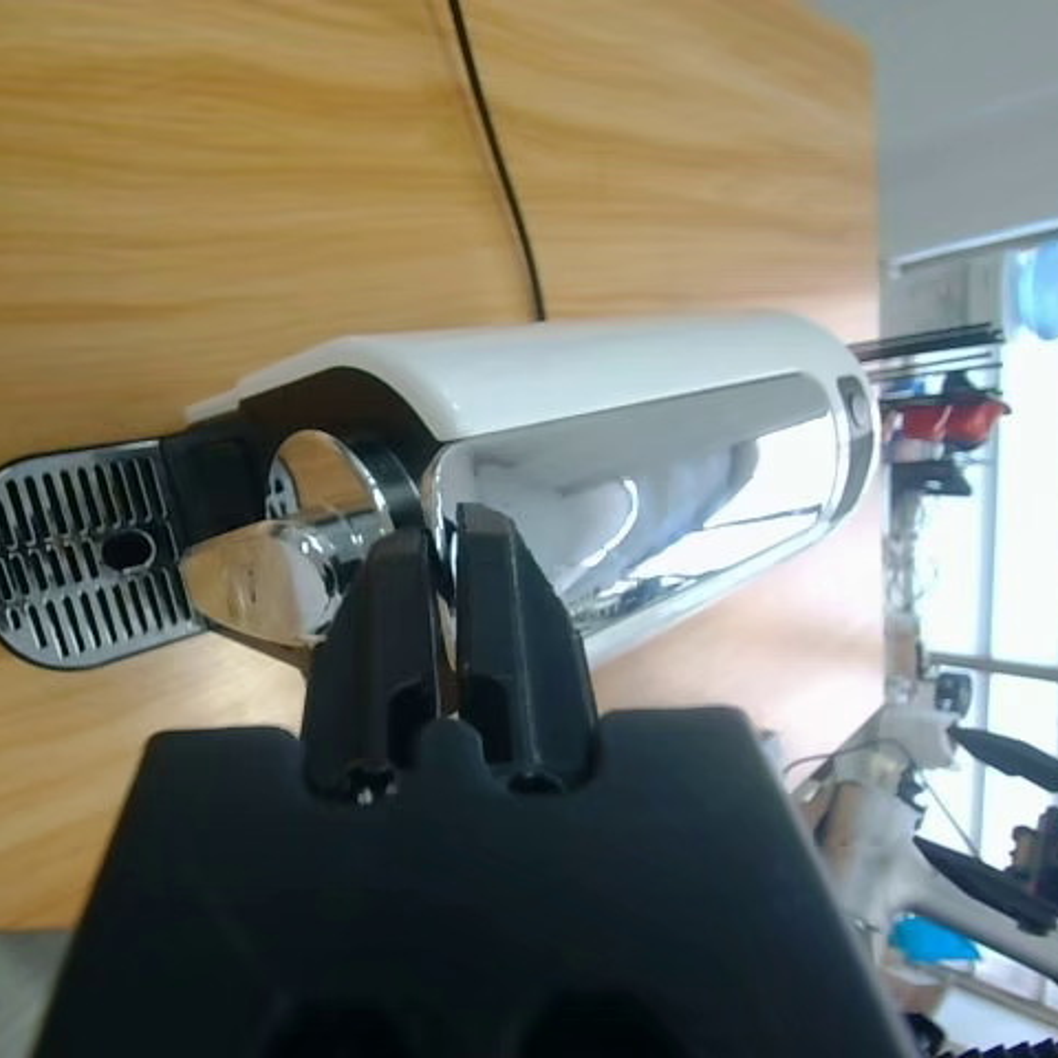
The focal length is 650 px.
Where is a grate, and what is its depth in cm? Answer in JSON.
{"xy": [71, 538], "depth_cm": 24.5}
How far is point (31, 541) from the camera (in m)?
0.237
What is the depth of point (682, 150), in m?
0.483
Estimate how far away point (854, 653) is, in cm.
80.3
